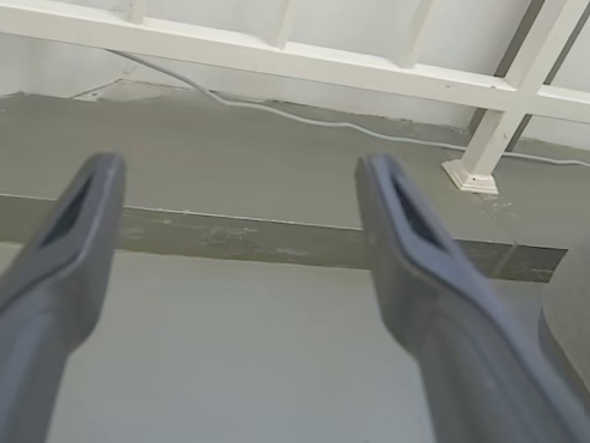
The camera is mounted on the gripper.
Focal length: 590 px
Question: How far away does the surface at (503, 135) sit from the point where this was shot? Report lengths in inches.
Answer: About 37.4 inches

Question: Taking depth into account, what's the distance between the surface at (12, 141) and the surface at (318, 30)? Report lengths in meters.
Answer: About 0.561 meters

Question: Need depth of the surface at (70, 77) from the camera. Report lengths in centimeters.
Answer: About 87.0 centimeters

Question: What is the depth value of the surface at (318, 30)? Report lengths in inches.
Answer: About 40.3 inches

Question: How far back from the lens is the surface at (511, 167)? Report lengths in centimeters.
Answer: About 109.8 centimeters

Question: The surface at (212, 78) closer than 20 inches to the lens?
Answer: No

